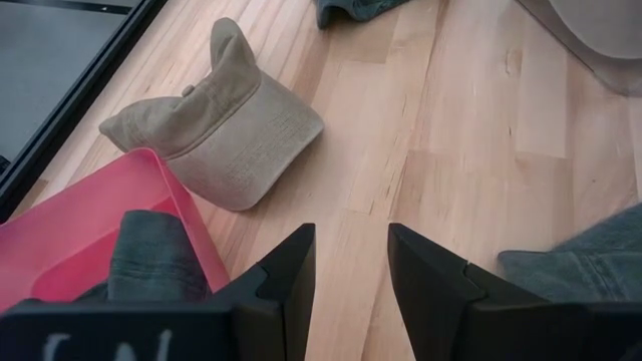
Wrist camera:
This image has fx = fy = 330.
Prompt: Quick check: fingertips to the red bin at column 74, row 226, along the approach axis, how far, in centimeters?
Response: 16.8 cm

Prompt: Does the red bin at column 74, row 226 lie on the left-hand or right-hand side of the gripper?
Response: left

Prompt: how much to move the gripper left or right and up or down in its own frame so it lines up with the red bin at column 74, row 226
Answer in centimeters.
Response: left by 24.0 cm, then down by 8.2 cm

